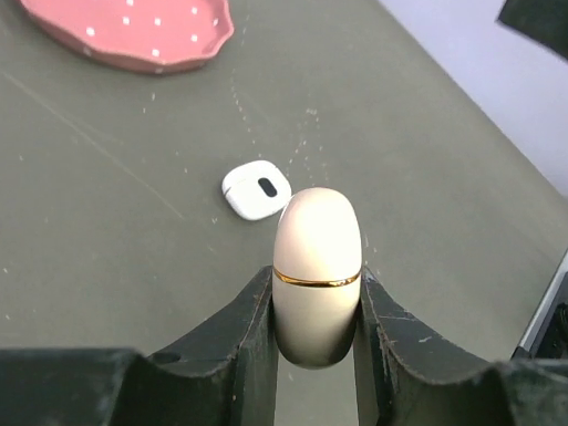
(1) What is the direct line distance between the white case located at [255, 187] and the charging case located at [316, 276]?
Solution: 23.6 cm
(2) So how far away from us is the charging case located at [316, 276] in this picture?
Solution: 10.3 cm
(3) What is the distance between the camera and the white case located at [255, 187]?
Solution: 33.4 cm
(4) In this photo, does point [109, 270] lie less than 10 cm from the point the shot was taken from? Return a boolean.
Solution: false
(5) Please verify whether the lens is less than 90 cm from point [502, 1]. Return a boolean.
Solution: true
